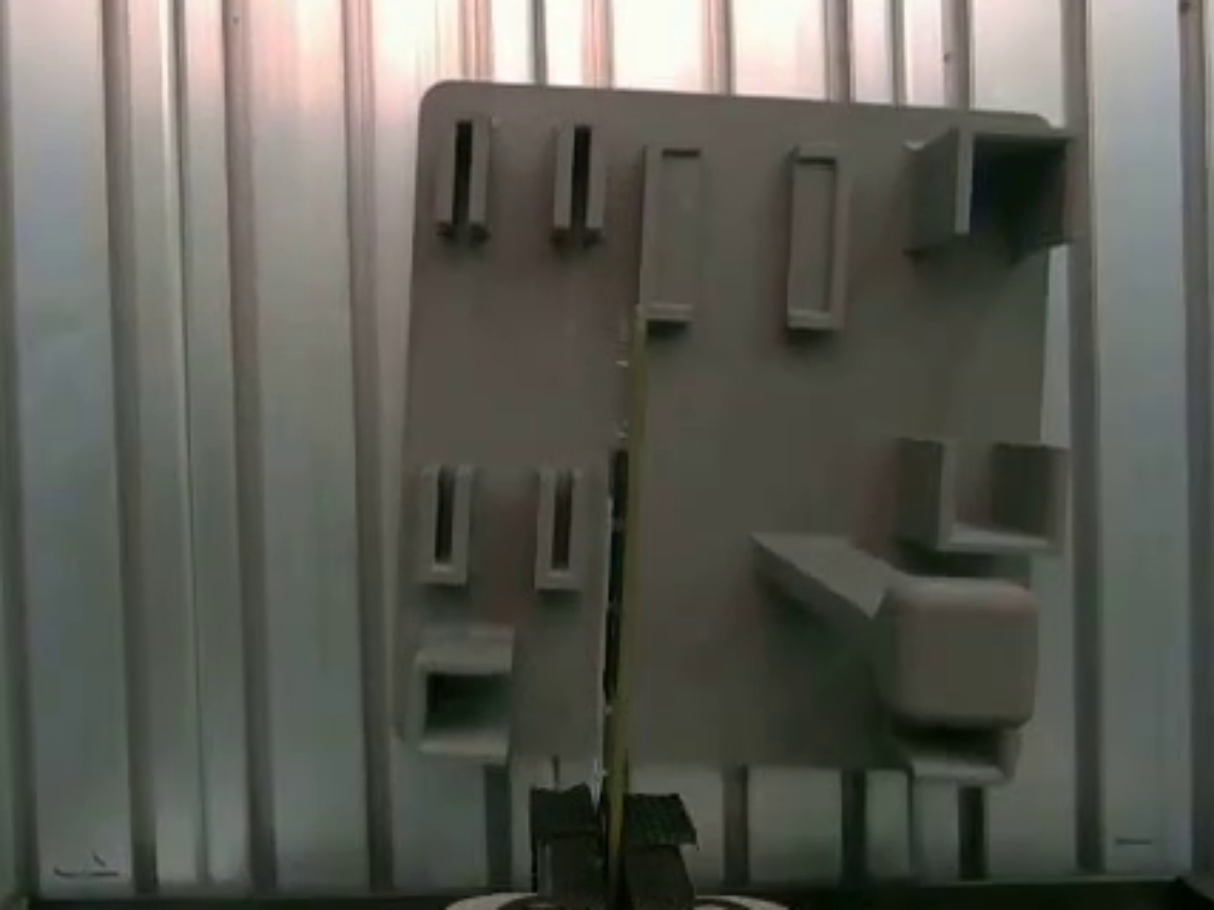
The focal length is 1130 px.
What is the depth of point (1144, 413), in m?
0.37
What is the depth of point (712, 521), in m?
0.37
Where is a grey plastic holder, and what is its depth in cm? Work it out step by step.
Pixel: (831, 268)
Edges: (721, 764), (750, 100)
Apparent size = sqrt((750 - 721)^2 + (764 - 100)^2) = 665 px
Physical size ≈ 21.7 cm
Distance = focal length * physical size / apparent size = 1130 * 21.7 / 665 = 36.9 cm
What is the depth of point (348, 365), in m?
0.37
